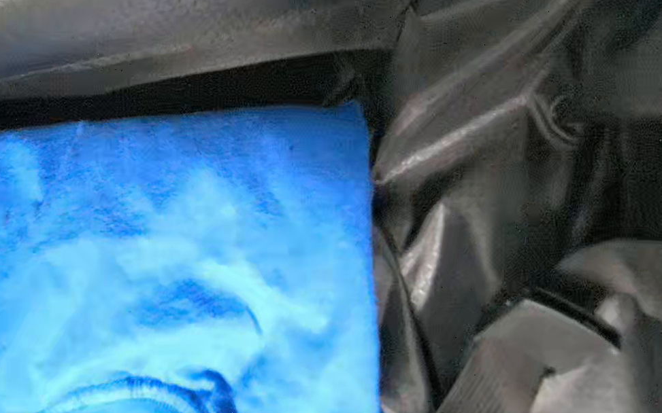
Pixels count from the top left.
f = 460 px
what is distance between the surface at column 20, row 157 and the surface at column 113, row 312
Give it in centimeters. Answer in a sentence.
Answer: The segment joining the surface at column 20, row 157 and the surface at column 113, row 312 has a length of 6.2 centimeters.
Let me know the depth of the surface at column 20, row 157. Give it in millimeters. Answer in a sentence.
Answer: Along the camera's viewing axis, the surface at column 20, row 157 is 147 millimeters out.
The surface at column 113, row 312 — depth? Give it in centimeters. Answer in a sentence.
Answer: The camera is separated from the surface at column 113, row 312 by 14.7 centimeters.
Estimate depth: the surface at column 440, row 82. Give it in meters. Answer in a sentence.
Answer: Seen from the camera, the surface at column 440, row 82 lies at a depth of 0.178 meters.
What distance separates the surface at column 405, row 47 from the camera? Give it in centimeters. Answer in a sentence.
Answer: The estimated depth of the surface at column 405, row 47 from the camera is 17.5 centimeters.
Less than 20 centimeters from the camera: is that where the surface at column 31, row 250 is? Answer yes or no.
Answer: yes
